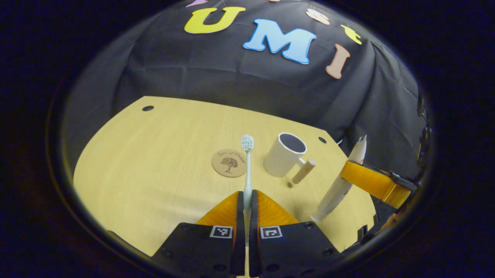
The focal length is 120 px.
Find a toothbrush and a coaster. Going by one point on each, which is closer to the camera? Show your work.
Toothbrush: at (246, 140), depth ≈ 16.3 cm
Coaster: at (229, 164), depth ≈ 32.7 cm
Compare the depths: 16.3 < 32.7
Closer to the camera: toothbrush
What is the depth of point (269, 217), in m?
0.083
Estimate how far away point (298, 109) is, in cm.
77.9
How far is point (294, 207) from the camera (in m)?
0.262
